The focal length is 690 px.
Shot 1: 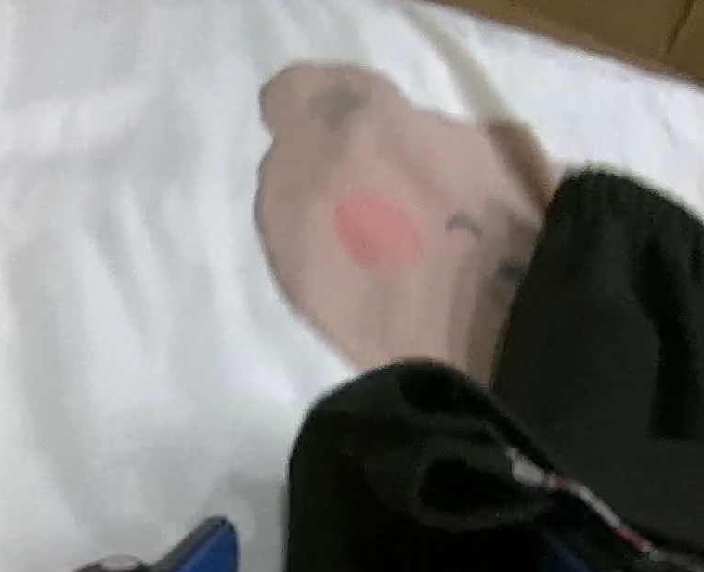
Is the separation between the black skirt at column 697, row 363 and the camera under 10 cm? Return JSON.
{"result": false}
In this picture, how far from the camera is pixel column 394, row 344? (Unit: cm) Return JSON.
{"result_cm": 23.7}
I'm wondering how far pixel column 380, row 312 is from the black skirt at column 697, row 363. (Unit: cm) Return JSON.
{"result_cm": 11.5}
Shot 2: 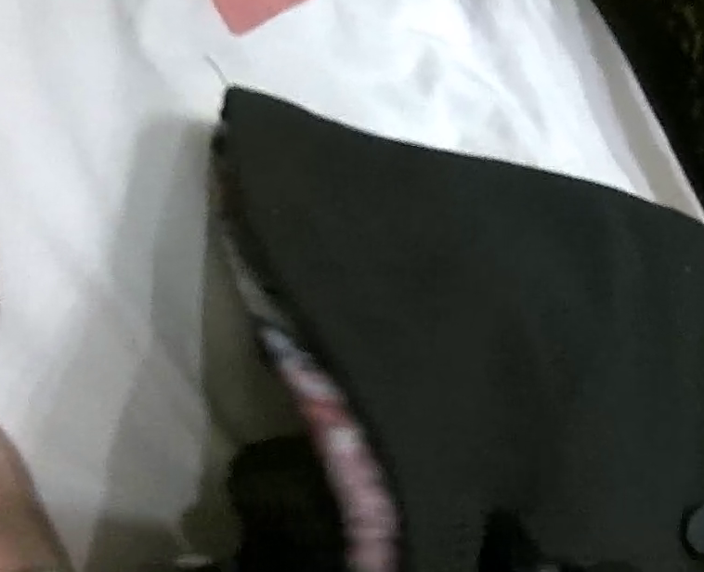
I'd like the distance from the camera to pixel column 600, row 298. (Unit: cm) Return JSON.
{"result_cm": 20.7}
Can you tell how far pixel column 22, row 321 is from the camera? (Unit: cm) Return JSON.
{"result_cm": 13.9}
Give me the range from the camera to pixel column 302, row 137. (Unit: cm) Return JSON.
{"result_cm": 17.2}
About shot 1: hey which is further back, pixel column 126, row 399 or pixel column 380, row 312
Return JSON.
{"result": "pixel column 380, row 312"}
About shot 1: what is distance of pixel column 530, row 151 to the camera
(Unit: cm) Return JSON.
{"result_cm": 31.3}
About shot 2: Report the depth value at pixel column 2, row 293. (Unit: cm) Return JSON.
{"result_cm": 13.8}
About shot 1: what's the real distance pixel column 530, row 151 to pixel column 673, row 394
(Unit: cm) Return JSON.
{"result_cm": 13.9}
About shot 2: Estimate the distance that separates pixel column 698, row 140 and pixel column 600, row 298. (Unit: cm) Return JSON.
{"result_cm": 18.6}
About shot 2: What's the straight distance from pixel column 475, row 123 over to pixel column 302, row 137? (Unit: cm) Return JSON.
{"result_cm": 11.0}
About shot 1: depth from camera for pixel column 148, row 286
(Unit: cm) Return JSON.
{"result_cm": 22.6}
